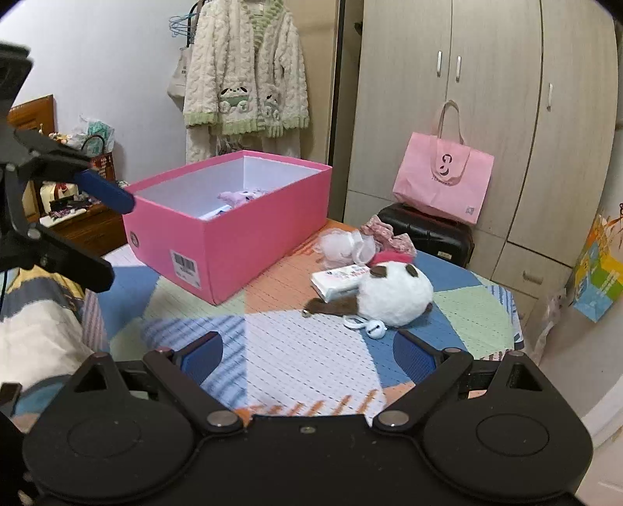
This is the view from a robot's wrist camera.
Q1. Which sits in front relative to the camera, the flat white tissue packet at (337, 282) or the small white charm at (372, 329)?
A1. small white charm

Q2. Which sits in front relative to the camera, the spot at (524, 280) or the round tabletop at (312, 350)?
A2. round tabletop at (312, 350)

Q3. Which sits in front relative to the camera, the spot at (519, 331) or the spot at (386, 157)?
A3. spot at (519, 331)

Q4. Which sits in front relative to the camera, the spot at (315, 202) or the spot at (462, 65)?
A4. spot at (315, 202)

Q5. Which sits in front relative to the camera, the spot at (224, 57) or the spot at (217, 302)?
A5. spot at (217, 302)

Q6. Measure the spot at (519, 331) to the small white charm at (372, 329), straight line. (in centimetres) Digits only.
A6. 38.6

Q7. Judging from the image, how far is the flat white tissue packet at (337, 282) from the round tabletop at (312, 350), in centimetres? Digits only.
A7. 9.6

